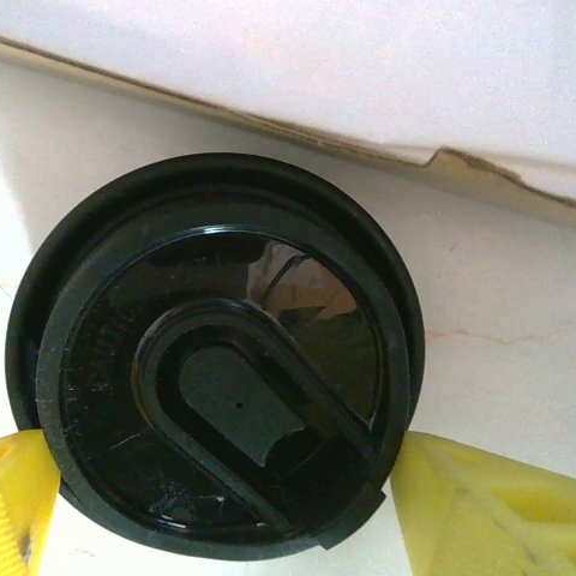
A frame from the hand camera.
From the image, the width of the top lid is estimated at 8.0 cm.
